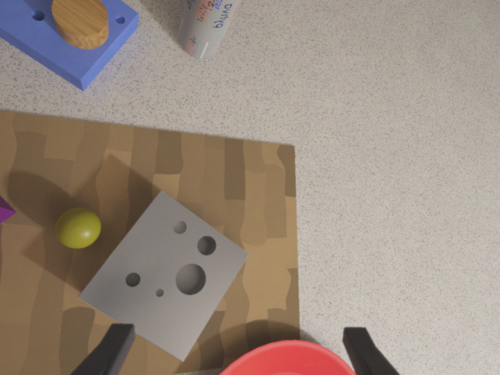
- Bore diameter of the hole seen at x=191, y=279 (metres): 0.032 meters
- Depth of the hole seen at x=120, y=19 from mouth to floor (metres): 0.005 meters
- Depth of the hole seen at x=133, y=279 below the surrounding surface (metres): 0.024 meters
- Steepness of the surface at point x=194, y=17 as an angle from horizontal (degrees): 90 degrees
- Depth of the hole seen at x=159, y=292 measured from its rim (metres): 0.005 meters
